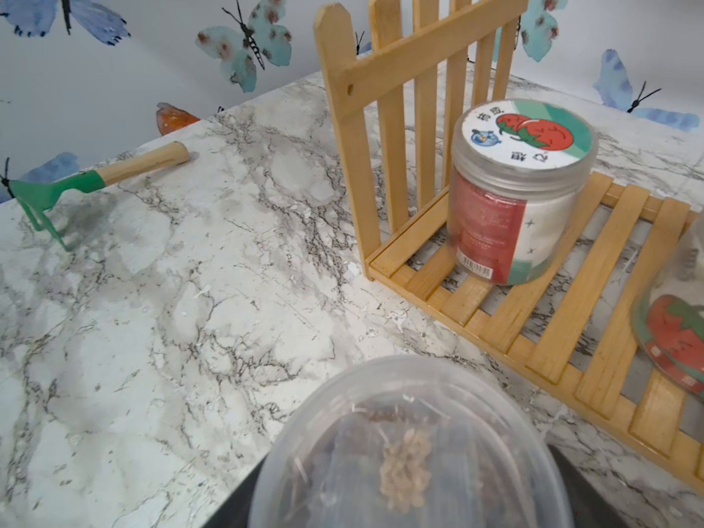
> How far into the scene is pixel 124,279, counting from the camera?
Pixel 124,279 is at a depth of 32.0 centimeters.
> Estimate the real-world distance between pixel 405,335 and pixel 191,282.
Going straight from pixel 405,335 to pixel 191,282 covers 18.5 centimeters.
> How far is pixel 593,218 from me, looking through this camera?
Seen from the camera, pixel 593,218 lies at a depth of 26.9 centimeters.
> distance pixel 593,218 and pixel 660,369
A string stretched from pixel 593,218 to pixel 660,369 would measure 14.2 centimeters.
